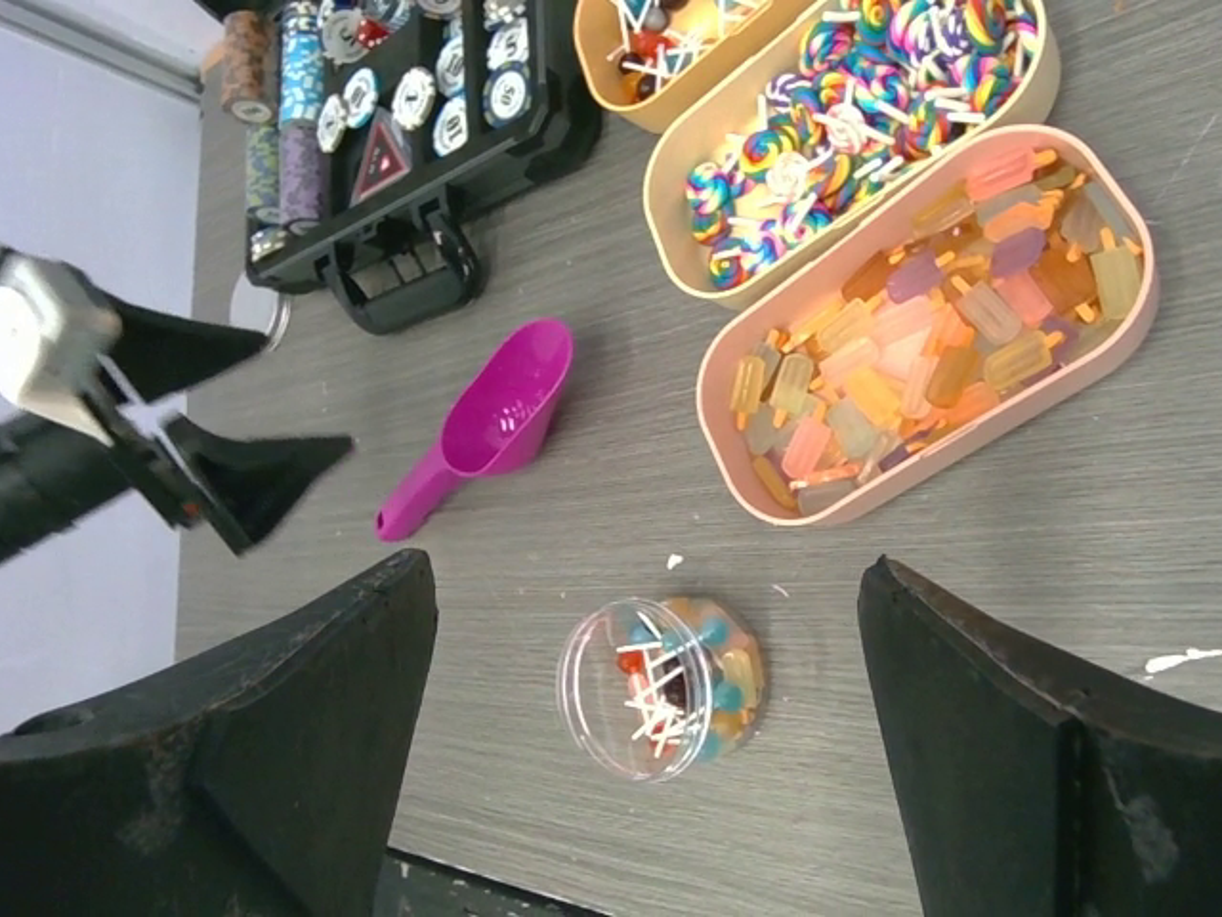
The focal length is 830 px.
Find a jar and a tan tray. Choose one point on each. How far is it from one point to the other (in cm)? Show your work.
Jar: at (657, 688), depth ~ 41.0 cm
Tan tray: at (804, 295), depth ~ 37.8 cm
Gap in the image plane ~ 20.0 cm
Depth gap = 41.0 - 37.8 = 3.2 cm
Total distance = sqrt(gap in the image plane**2 + depth gap**2) = sqrt(20.0**2 + 3.2**2) = 20.3 cm
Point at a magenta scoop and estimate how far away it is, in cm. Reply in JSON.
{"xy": [495, 428], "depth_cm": 50.1}
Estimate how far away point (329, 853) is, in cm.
10.1
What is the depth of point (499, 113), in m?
0.487
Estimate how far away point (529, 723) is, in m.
0.494
